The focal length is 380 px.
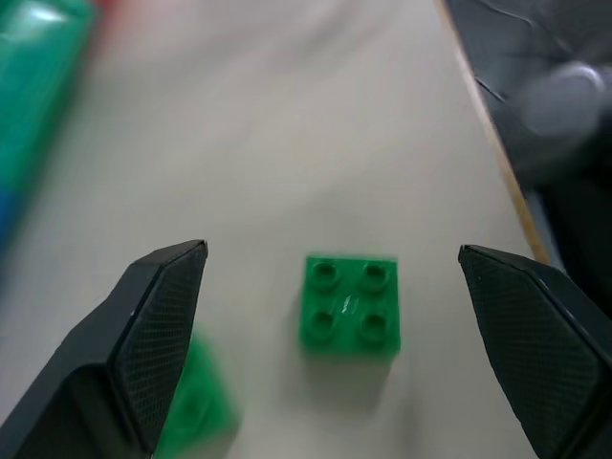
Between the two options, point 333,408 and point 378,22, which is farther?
point 378,22

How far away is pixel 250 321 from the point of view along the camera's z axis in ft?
0.436

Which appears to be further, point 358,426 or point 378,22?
point 378,22

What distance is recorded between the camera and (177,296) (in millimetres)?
79

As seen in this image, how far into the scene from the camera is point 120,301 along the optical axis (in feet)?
0.215

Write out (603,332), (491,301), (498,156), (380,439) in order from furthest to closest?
1. (498,156)
2. (380,439)
3. (491,301)
4. (603,332)

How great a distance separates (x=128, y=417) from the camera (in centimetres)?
6.1

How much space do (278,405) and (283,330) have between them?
0.079 feet

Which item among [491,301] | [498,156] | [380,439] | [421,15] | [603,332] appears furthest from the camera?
[421,15]

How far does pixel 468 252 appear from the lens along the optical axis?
0.324ft

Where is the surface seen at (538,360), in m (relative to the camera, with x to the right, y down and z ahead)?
(0.043, 0.024, 0.069)

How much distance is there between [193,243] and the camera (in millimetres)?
94

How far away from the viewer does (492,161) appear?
6.29 inches

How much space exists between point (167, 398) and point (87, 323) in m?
0.023

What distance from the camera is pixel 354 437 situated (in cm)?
11.4

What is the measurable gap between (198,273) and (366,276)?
0.056 meters

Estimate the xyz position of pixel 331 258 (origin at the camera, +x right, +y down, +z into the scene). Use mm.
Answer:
(9, 9, 130)

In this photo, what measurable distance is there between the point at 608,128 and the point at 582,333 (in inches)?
12.75

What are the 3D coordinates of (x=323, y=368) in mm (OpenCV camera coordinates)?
(6, 46, 125)

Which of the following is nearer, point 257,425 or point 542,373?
point 542,373

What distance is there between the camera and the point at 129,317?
62 mm

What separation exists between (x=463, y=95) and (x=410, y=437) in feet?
0.500

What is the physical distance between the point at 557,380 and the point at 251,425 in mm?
90
